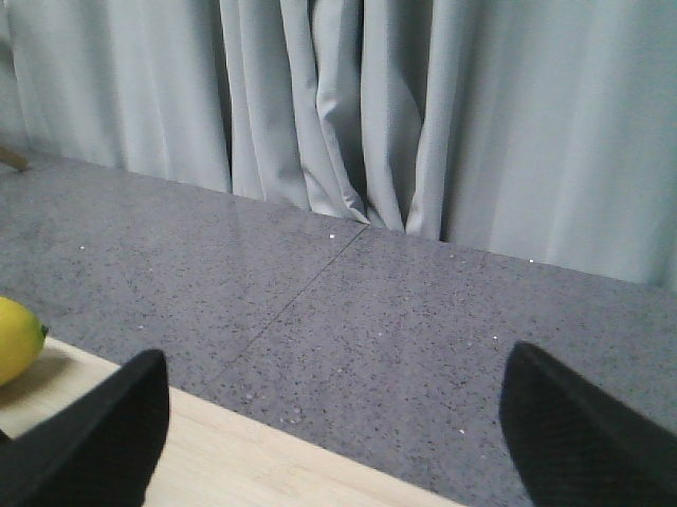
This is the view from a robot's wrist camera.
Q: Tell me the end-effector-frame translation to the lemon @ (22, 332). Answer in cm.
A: 20.0 cm to the left / 9.8 cm down / 19.4 cm forward.
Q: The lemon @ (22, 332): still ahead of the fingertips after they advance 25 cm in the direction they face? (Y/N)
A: N.
